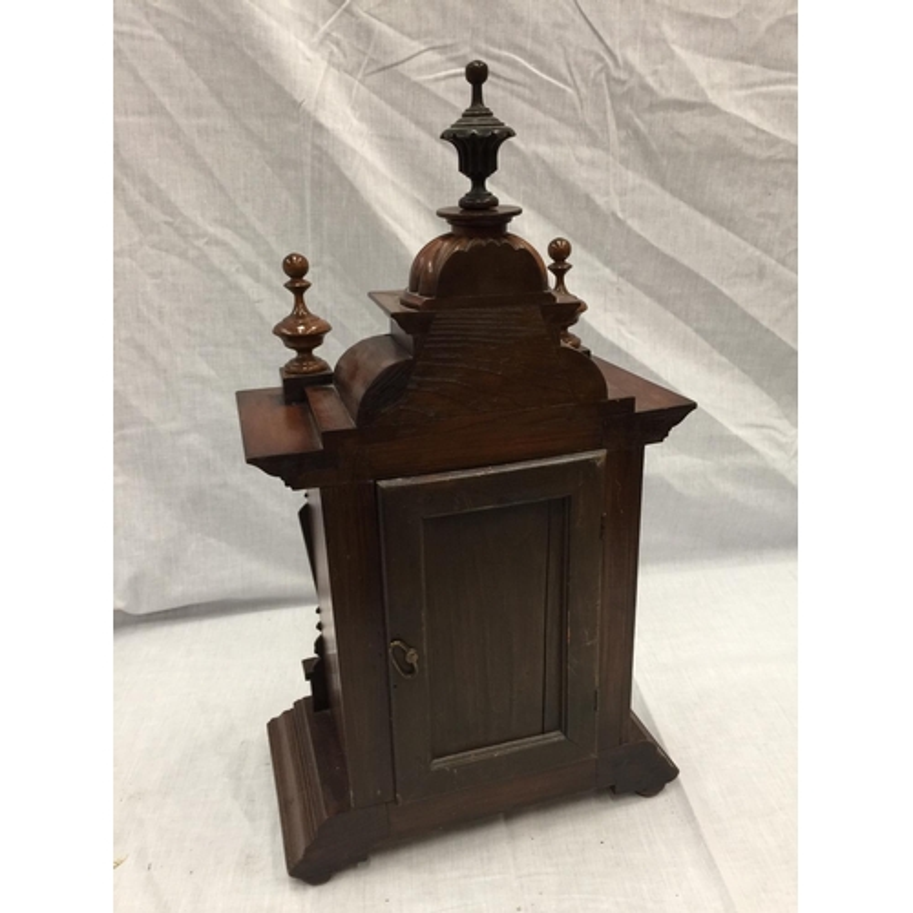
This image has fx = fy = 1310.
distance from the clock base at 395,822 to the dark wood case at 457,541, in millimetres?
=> ~179mm
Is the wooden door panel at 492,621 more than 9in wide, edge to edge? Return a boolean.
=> False
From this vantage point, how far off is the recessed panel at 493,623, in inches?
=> ~29.2in
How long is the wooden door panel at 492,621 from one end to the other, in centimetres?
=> ~17.9cm
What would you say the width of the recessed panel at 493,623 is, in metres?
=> ~0.077m
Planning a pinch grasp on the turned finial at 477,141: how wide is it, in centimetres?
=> ~3.9cm
